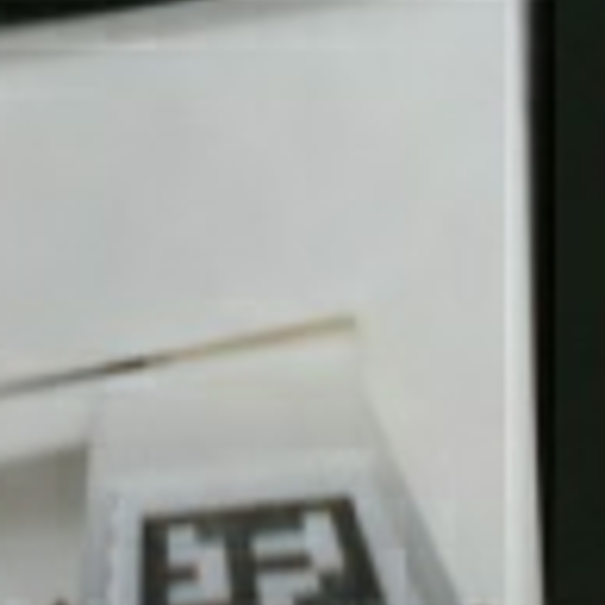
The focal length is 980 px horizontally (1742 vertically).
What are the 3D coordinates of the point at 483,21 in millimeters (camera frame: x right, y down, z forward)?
(21, -19, 118)

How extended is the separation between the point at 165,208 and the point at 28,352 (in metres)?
0.02

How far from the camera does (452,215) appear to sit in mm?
120

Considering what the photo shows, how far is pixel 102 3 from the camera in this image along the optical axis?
0.448 feet

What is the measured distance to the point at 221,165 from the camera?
4.52 inches

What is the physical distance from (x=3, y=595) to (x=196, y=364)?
0.151ft

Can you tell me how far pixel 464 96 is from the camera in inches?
4.66

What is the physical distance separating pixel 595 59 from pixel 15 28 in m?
0.08

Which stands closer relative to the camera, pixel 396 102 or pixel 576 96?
pixel 396 102

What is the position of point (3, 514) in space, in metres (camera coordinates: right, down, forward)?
(-0.044, 0.017, 0.142)

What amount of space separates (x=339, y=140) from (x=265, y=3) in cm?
1.7

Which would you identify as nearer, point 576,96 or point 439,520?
point 439,520

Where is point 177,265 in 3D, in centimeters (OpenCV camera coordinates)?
(-1.5, -0.2, 11.5)

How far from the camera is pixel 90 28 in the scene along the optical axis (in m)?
0.13

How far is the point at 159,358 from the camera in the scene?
11.6 cm

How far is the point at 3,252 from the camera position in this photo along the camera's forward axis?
4.42 inches

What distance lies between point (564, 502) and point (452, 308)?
4.4cm

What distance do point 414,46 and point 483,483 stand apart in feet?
0.10

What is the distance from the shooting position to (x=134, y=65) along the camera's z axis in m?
0.11

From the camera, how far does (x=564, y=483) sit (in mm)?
155
